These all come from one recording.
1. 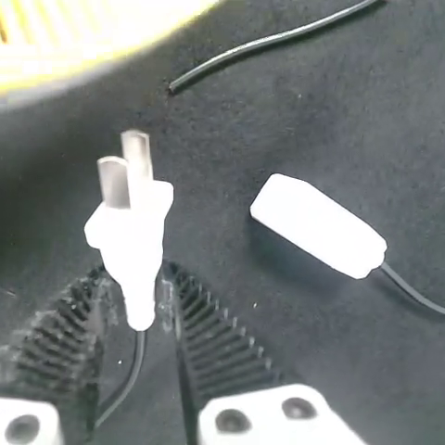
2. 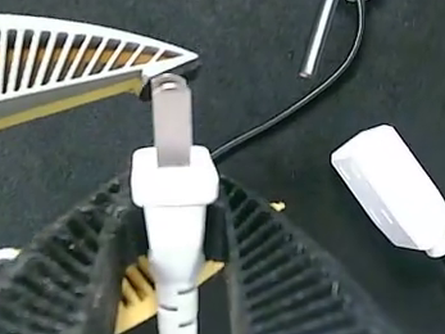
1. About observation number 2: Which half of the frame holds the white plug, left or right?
right
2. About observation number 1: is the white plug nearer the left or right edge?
left
